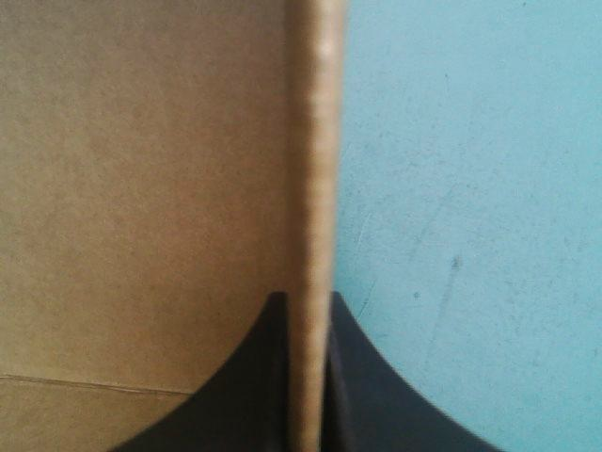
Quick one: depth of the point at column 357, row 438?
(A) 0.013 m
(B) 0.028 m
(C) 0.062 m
(C)
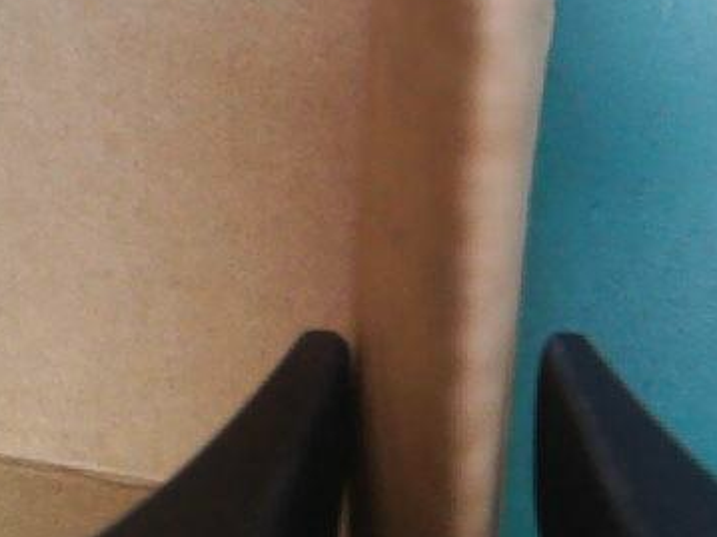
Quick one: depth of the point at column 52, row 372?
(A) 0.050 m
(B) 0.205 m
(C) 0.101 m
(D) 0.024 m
(B)
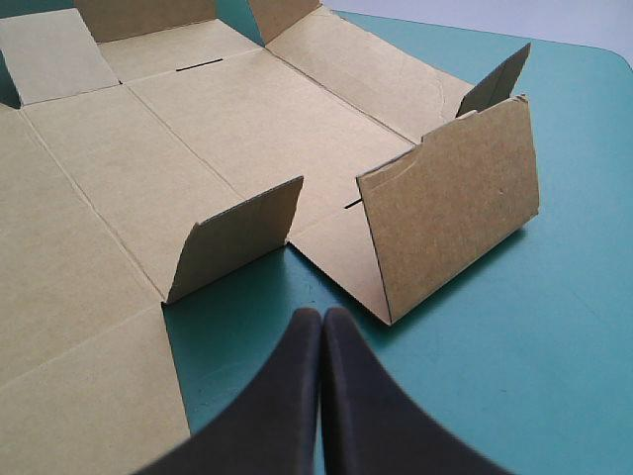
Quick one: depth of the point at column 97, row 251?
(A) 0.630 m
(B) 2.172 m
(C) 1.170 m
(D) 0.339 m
(D)
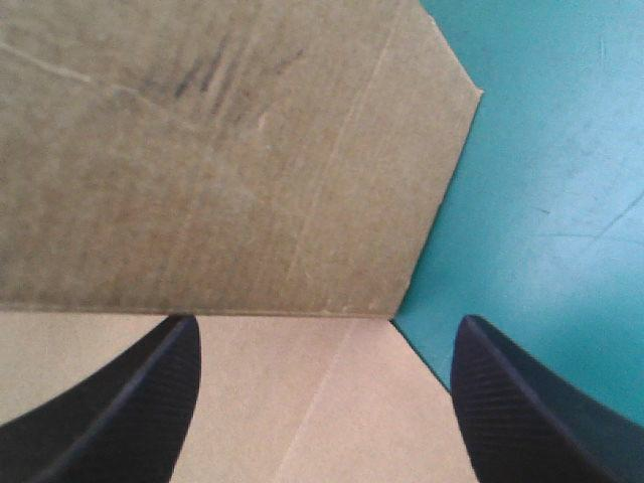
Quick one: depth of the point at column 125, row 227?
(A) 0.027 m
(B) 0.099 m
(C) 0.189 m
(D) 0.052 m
(B)
